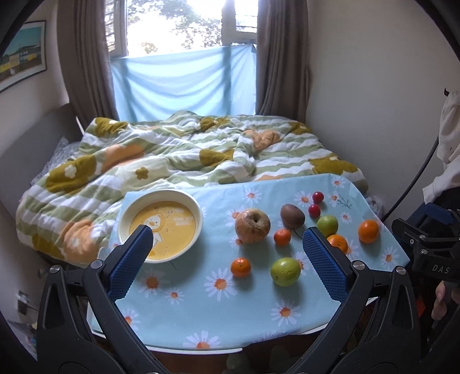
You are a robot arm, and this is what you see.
Could you work out the distance between the rumpled floral quilt at pixel x=172, y=155 and the kiwi at pixel x=292, y=216? Report lengths in metres. A rough figure will do. Number only. 0.70
In the real world, how wide is the wrinkled apple at pixel x=252, y=226? Report lengths in metres. A rough figure will do. Number only. 0.07
